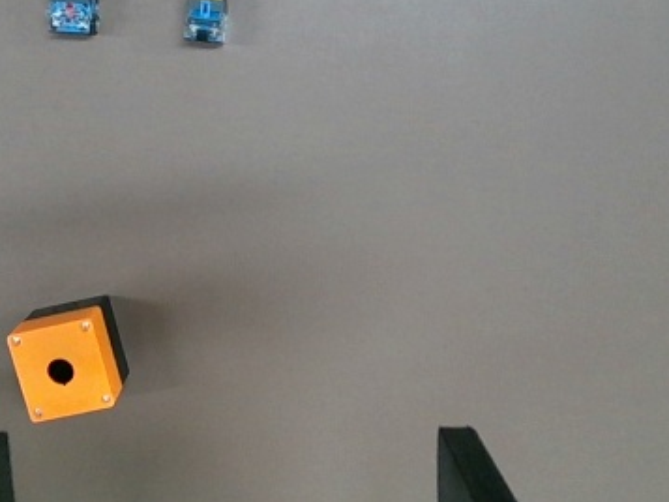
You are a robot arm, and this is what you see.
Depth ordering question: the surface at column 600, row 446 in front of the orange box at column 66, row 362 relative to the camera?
nope
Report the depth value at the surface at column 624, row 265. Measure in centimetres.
66.4 centimetres
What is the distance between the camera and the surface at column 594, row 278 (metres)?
0.666 metres
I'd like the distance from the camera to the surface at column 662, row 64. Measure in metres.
0.620 metres
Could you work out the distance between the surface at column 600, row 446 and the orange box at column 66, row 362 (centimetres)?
48.7 centimetres
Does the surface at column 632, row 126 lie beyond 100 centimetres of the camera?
nope
